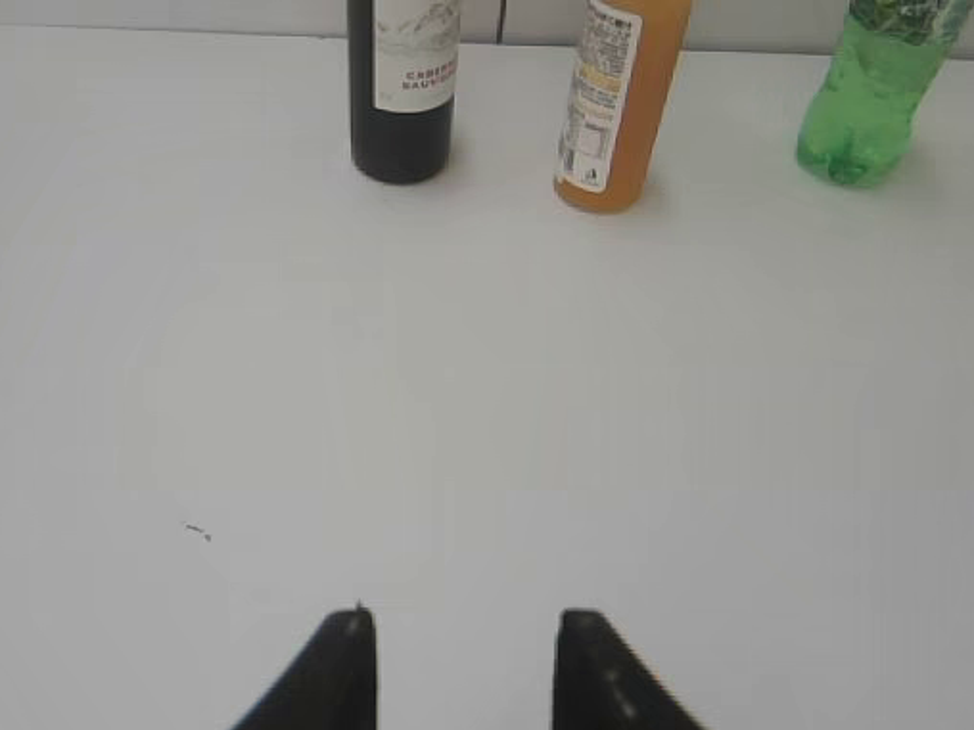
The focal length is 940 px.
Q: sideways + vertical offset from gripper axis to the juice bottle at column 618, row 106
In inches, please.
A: right 3.1, up 2.4
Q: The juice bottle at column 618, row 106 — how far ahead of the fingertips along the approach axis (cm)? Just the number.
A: 40.5
